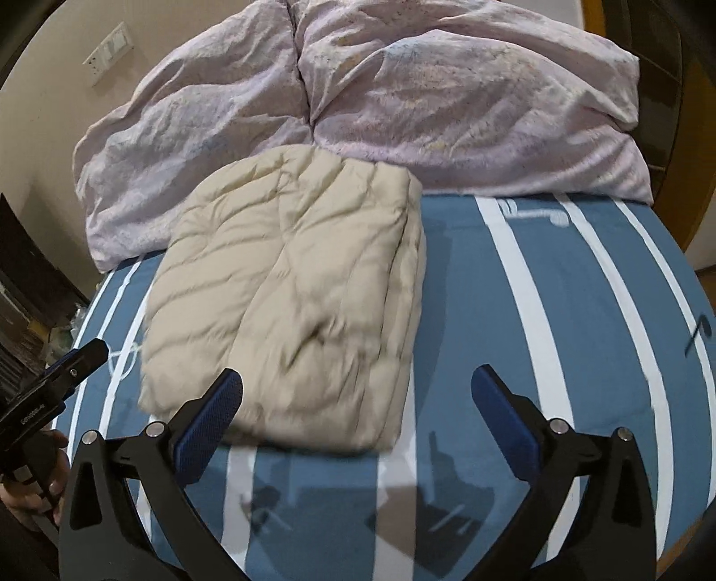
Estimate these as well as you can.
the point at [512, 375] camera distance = 17.4 cm
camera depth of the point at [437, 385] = 18.8 cm
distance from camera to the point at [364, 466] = 16.3 cm
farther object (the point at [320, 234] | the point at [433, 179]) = The point at [433, 179]
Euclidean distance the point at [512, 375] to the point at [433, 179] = 24.9 cm
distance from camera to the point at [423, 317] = 23.0 cm
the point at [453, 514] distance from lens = 12.2 cm
